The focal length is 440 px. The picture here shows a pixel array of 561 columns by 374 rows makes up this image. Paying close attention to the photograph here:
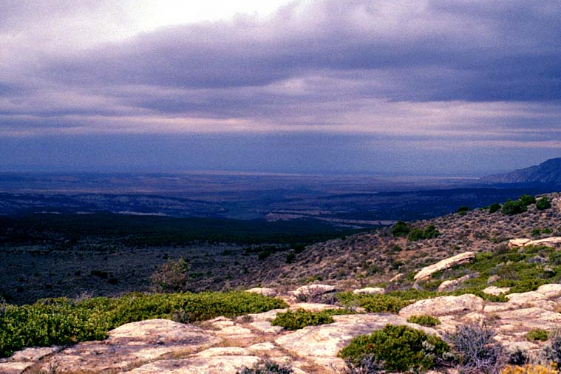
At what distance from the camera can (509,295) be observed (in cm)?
1193

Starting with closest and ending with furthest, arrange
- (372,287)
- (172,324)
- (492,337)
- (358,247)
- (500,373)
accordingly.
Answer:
(500,373)
(492,337)
(172,324)
(372,287)
(358,247)

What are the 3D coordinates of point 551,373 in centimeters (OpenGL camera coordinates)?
(296, -205, -482)

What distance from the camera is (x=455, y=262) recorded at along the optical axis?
22.7m

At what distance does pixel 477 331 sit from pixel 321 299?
5837mm

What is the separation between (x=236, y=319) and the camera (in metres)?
9.84

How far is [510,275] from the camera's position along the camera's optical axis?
16.4 metres

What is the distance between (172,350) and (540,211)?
35468 mm

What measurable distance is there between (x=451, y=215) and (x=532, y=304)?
110ft

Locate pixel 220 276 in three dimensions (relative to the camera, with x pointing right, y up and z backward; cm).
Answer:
(-544, -819, -4031)

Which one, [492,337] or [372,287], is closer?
[492,337]

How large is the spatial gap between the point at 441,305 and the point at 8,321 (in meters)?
9.23

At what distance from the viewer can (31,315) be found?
817 cm

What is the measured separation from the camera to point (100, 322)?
8.69m

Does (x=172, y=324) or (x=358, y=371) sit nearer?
(x=358, y=371)

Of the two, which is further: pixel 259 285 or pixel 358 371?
pixel 259 285

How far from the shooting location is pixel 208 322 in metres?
9.74

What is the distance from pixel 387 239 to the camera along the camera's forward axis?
38671 millimetres

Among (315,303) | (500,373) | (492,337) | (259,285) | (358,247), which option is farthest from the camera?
(358,247)

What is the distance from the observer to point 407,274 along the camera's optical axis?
24.4 m

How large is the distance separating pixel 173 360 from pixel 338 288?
16.1 meters

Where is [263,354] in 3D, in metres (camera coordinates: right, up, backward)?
(-0.27, -2.64, -6.99)

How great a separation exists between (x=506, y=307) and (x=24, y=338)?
399 inches
